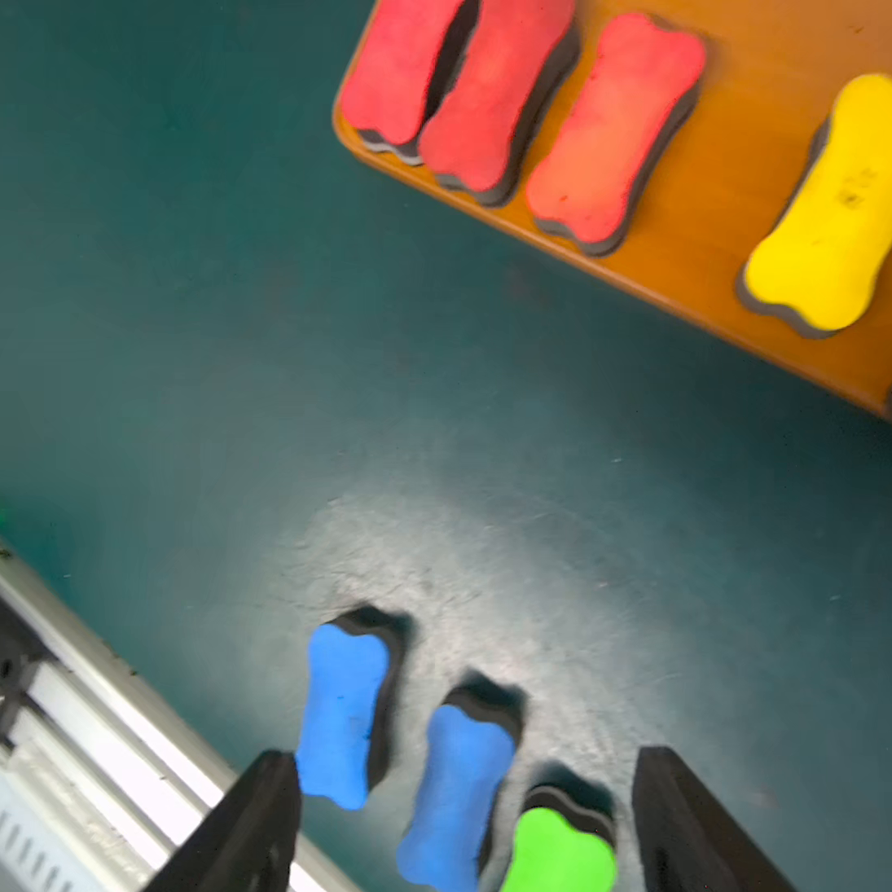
Report the horizontal and vertical correction that brings the gripper in line with the red eraser seen at column 633, row 107. Reply in plain English. 5.9 cm right and 11.1 cm up should do it.
Checking alignment with the yellow eraser seen at column 888, row 134: does the arm go left or right? Reply in plain English. Right for the yellow eraser seen at column 888, row 134.
Sighting down the gripper, is the blue eraser seen at column 475, row 731 within 4 cm of that line? Return a boolean. False
how far ahead of the gripper tips is the yellow eraser seen at column 888, row 134 along its axis
Reply in plain English. Looks like 13.9 cm.
Robot self-check: advance 4 cm in gripper direction; still short of the blue eraser seen at column 475, row 731? Return a boolean. True
